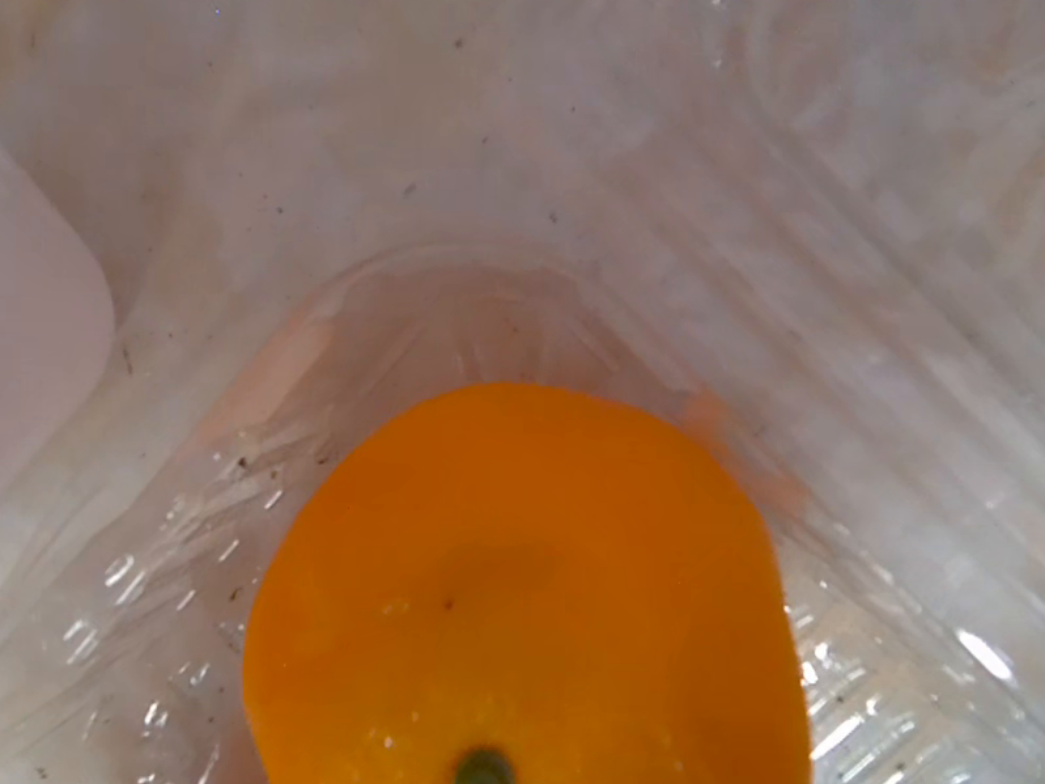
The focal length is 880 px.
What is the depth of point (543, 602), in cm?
10.3
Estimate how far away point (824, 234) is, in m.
0.144
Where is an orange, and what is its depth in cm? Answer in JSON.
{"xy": [522, 652], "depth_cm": 10.1}
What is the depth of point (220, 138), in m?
0.154
